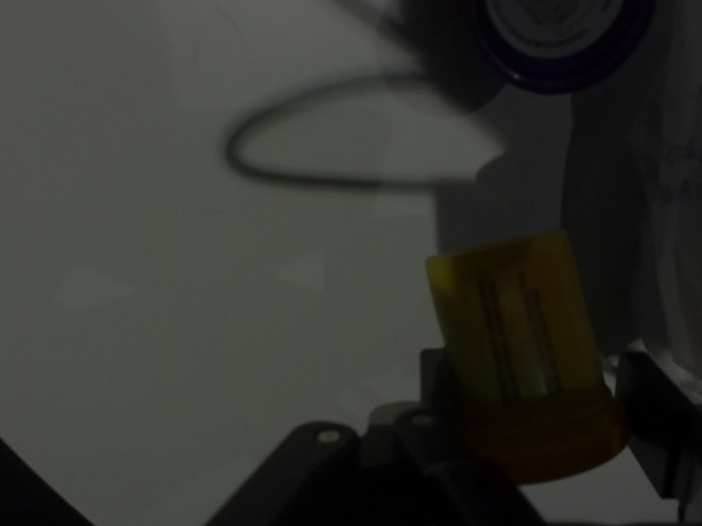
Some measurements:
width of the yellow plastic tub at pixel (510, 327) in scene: 4 cm
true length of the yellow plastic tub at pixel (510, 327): 6 cm
